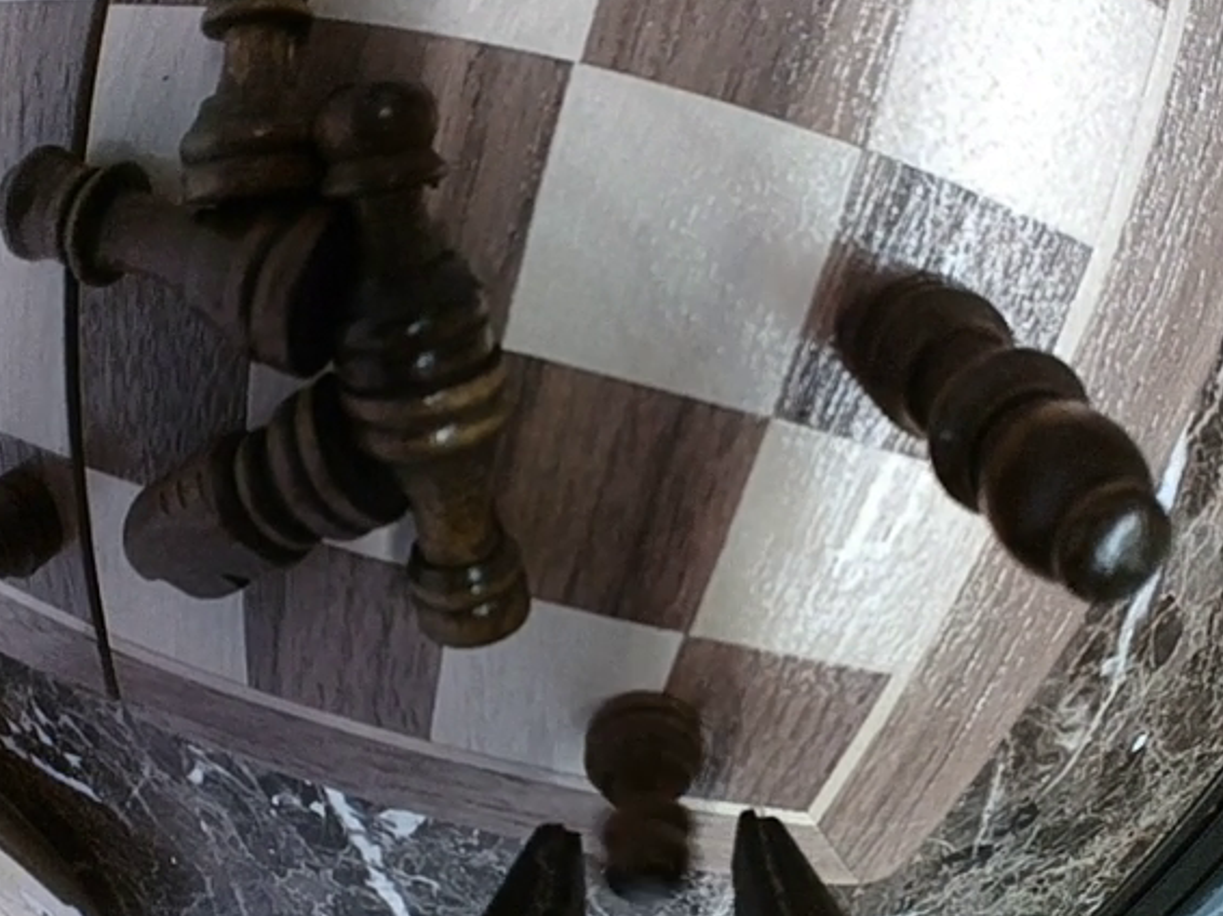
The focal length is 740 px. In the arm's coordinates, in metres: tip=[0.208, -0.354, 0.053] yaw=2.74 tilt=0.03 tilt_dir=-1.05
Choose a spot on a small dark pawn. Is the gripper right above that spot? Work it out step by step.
Small dark pawn: pixel (644, 742)
Going straight down, the gripper lands at: (661, 784)
Gap right in the image: about -0.002 m
Gap up in the image: about 0.015 m
Image right, in the arm's axes = (cos(yaw), sin(yaw)) = (cos(2.74), sin(2.74)) = (-0.920, 0.391)
Image up, in the arm's axes = (-sin(yaw), cos(yaw)) = (-0.391, -0.920)
Move = gap right * image right + gap up * image up = -0.002 * (-0.920, 0.391) + 0.015 * (-0.391, -0.920) = (-0.004, -0.015) m
Target = tip + move = (0.208, -0.354) + (-0.004, -0.015) = (0.204, -0.369) m
Distance to move = sqrt((-0.004)^2 + (-0.015)^2) = 0.016 m
Lined up (within 0.02 m)? 0.016 < 0.02, so yes
